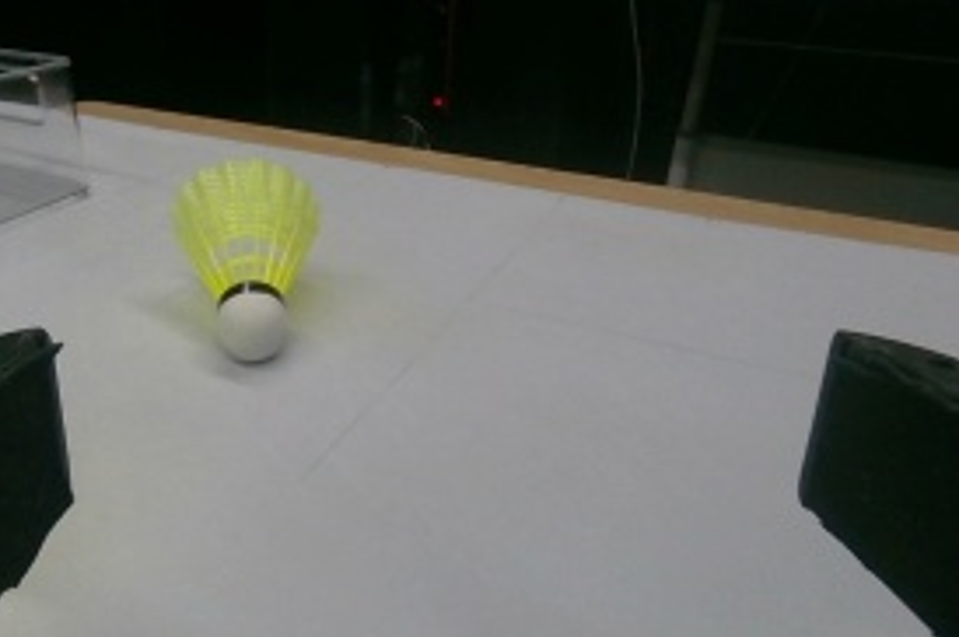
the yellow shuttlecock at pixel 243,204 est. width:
4.5 centimeters.
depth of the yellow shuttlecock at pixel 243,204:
30.5 centimeters.
